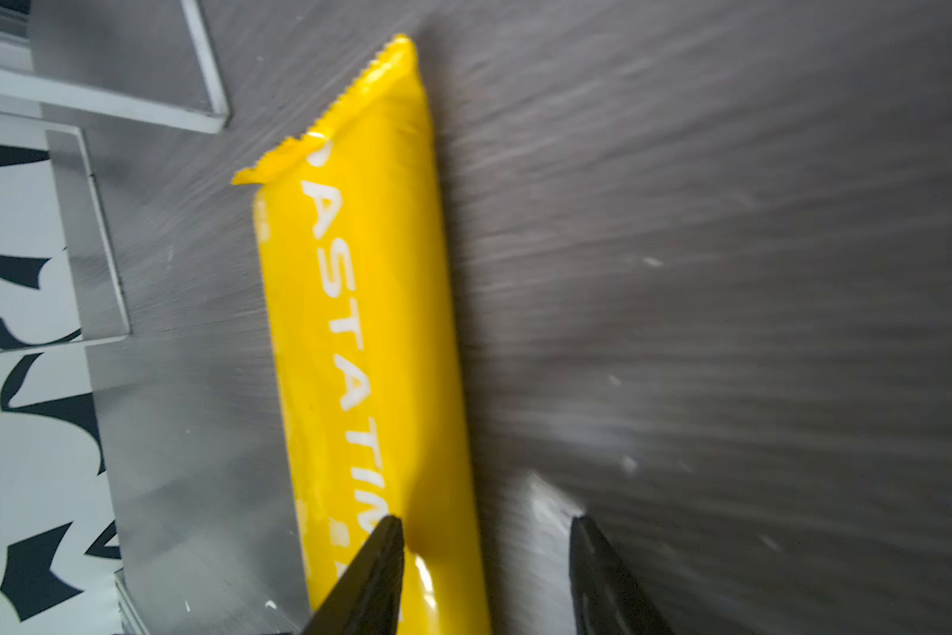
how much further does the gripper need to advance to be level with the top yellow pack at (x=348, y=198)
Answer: approx. 41 millimeters
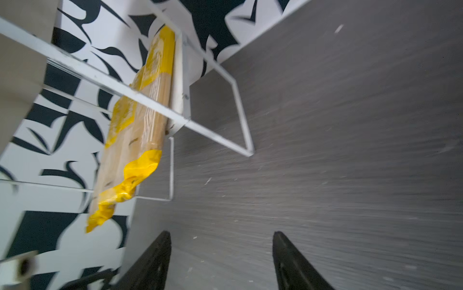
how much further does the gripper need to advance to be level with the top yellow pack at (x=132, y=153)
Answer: approx. 132 millimeters
